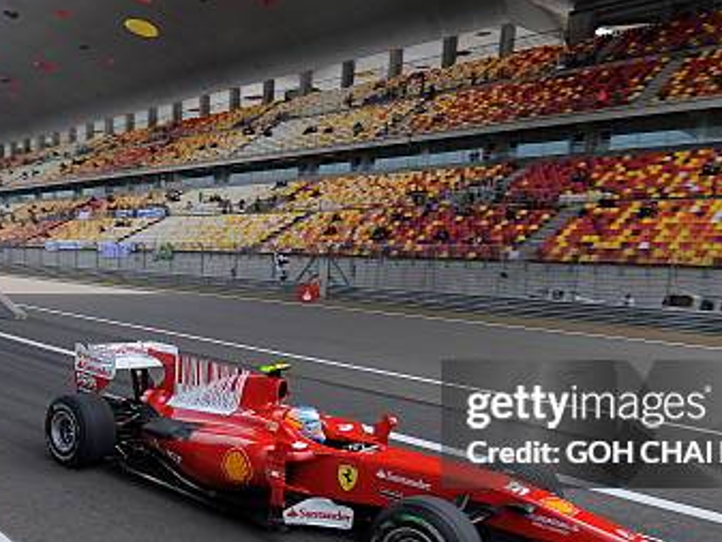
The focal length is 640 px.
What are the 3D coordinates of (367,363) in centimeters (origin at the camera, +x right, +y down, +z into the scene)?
(8, 141, 970)

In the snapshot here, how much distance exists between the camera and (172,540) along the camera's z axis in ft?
11.5

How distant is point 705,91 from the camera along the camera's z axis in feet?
74.8

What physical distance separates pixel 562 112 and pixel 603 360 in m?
16.9

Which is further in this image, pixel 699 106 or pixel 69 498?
pixel 699 106

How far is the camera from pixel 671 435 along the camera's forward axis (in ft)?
21.2

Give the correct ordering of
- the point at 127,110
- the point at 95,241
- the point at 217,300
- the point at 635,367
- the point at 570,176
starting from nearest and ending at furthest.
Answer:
1. the point at 635,367
2. the point at 217,300
3. the point at 570,176
4. the point at 95,241
5. the point at 127,110

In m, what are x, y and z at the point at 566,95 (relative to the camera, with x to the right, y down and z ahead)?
(8.22, -7.07, 26.30)

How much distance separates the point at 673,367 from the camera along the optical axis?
34.9 feet

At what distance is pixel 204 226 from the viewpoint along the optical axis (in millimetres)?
34970

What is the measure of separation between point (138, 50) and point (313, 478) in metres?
38.5

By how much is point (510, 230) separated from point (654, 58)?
9.33 metres

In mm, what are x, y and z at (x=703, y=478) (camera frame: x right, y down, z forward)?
(2647, 1617, 5093)

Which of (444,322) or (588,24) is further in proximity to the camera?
(588,24)

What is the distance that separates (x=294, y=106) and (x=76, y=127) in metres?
27.7

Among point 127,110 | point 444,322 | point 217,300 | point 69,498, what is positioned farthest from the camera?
point 127,110

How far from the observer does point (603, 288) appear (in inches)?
765

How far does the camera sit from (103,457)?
4.56m

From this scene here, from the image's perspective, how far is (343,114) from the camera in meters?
34.5

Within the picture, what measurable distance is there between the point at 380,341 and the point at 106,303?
9.88 metres

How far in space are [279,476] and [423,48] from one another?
110ft

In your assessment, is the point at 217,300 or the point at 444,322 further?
the point at 217,300

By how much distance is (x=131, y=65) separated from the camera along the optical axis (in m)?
39.6
